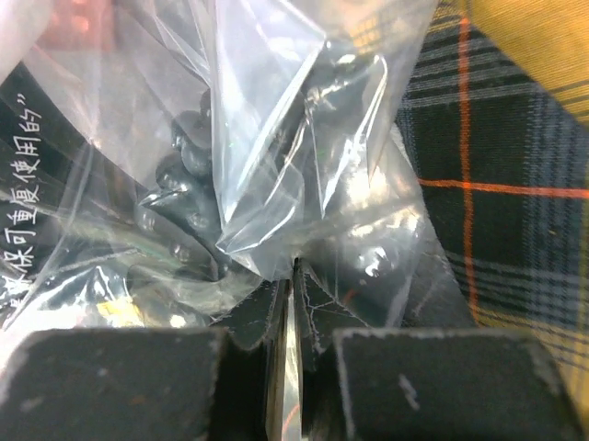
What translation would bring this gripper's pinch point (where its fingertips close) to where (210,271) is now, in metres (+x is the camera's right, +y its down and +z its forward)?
(-0.035, 0.005, 0.006)

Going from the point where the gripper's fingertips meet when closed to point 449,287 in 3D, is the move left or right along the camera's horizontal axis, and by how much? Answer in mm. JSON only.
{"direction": "right", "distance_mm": 51}

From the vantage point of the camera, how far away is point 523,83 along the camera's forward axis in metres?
0.079

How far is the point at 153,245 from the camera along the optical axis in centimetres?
15.4

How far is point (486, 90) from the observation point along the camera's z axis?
83 mm

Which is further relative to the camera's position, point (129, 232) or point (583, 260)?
point (129, 232)

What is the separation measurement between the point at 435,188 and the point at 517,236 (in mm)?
24

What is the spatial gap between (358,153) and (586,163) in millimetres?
60

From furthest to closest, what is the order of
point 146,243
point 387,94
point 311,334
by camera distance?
1. point 146,243
2. point 387,94
3. point 311,334

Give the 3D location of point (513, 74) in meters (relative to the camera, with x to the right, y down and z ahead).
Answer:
(0.049, -0.033, 0.080)

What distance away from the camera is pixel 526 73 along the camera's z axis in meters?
0.078

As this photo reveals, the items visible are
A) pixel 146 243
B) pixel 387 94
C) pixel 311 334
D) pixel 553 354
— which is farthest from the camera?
pixel 146 243

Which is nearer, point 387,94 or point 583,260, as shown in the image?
point 583,260

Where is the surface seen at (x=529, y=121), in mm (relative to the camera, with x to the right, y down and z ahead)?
(53, -22, 80)

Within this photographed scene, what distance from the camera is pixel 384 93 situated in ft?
0.338

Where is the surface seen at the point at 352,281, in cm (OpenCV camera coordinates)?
(2.2, 2.3, 13.7)

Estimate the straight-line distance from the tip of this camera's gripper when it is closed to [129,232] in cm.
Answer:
7.0

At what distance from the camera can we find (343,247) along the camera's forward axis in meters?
0.134

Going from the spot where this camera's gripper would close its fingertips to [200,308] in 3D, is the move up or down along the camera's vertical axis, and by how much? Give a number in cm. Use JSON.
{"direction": "down", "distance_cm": 2.1}

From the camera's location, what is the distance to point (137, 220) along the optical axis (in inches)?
6.20

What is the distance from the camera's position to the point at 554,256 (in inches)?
3.30

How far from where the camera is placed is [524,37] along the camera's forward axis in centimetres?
8.3

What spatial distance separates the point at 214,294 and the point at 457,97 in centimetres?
11.8

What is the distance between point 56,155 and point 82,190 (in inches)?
0.66

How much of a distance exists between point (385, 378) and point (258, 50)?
0.111m
